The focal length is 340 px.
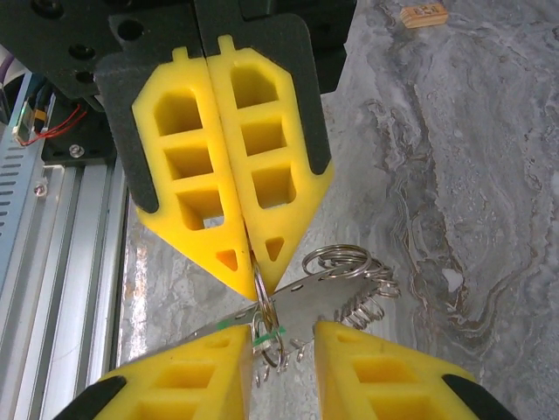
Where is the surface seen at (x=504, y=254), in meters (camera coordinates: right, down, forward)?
(0.214, 0.042, 0.323)

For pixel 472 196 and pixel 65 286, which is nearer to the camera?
pixel 65 286

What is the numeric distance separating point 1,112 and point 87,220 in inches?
7.08

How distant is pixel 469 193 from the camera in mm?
354

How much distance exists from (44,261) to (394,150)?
35.9 centimetres

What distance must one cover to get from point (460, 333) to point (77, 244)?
345mm

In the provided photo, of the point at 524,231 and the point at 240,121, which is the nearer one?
the point at 240,121

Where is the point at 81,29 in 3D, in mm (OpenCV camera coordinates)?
(-51, -47, 87)

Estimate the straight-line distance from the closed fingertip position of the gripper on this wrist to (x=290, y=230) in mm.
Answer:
30

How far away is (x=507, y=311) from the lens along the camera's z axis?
297 mm

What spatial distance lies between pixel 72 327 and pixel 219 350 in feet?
0.850

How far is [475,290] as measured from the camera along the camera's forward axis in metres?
0.305

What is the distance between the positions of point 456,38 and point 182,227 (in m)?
0.537

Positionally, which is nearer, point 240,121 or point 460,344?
point 240,121

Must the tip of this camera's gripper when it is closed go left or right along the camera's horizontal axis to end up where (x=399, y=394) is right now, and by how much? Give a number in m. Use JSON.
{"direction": "right", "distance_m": 0.019}

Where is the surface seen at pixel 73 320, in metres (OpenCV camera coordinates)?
(-0.169, 0.090, 0.276)

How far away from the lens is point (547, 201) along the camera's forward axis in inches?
13.95

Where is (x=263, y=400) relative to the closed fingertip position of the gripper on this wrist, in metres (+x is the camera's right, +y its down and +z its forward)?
(-0.014, 0.107, 0.162)

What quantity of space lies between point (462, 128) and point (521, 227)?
0.430 feet

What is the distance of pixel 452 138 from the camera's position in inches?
15.31

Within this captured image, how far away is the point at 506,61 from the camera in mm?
460

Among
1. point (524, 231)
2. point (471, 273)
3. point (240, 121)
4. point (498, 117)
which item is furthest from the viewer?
point (498, 117)

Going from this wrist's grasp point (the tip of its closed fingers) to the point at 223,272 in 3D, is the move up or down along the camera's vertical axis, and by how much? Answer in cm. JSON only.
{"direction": "up", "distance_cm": 1.9}

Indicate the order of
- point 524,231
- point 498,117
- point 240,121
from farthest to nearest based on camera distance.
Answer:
1. point 498,117
2. point 524,231
3. point 240,121

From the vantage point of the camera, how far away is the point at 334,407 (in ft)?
0.216

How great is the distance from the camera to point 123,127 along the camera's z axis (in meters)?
0.081

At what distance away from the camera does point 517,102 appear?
0.423 metres
